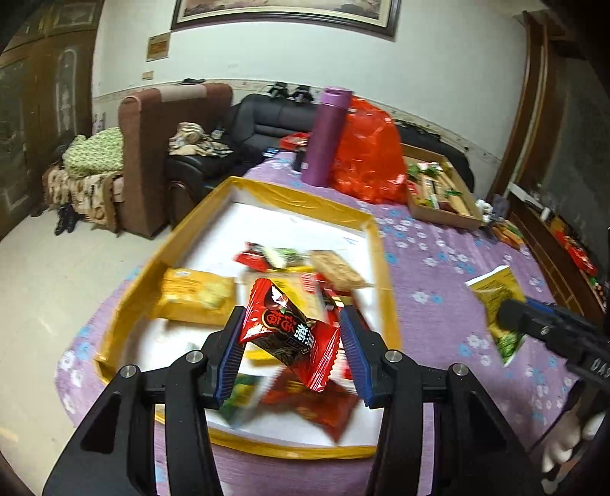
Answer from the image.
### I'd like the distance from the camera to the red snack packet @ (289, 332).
10.6 cm

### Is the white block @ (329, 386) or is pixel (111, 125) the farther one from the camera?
No white block in view, so I can't say.

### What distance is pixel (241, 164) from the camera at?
145.1 cm

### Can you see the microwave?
nope

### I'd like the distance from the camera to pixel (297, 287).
23.2 cm

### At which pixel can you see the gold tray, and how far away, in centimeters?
(377, 244), 29.7 cm

